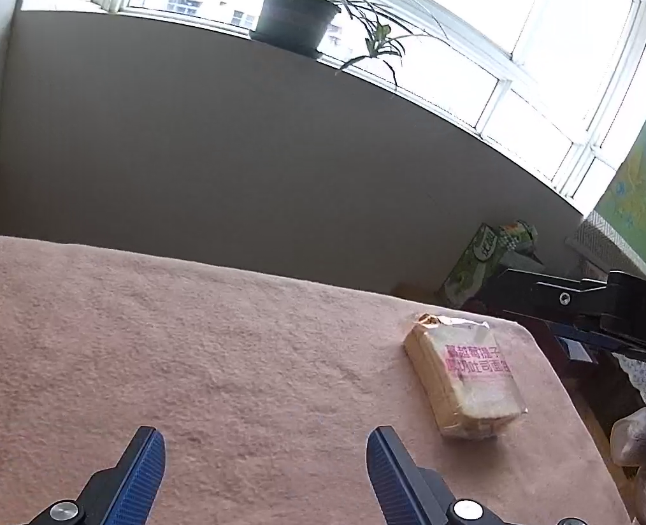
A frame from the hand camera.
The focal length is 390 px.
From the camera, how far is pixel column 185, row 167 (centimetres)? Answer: Pixel column 185, row 167 sits about 69.9 centimetres away.
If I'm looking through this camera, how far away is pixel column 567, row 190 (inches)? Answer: I'd estimate 75.2 inches.
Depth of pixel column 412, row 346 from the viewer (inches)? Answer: It's about 13.1 inches away.
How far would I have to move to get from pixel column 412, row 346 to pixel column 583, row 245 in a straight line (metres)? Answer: Around 1.132 metres, point to point.
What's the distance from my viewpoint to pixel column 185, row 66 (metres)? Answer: Its depth is about 0.596 metres.
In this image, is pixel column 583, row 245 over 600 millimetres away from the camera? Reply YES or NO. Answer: YES
